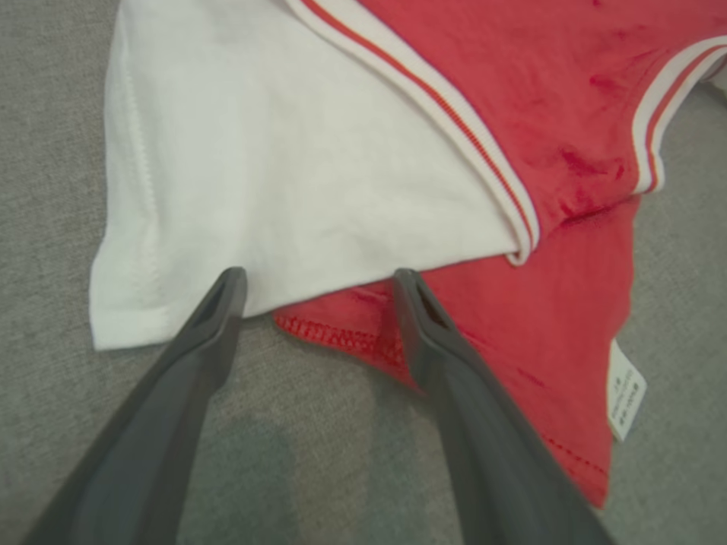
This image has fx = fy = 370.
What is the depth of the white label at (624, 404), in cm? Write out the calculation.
Physical span ≈ 2.8 cm
Edge pixels: (621, 441), (629, 360)
Span in the image = sqrt((629 - 621)^2 + (441 - 360)^2) = 81 px
Distance from the camera = focal length * physical span / span in the image = 370 * 2.8 / 81 = 12.8 cm
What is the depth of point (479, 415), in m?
0.068
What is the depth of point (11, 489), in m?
0.085
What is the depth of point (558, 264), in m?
0.133
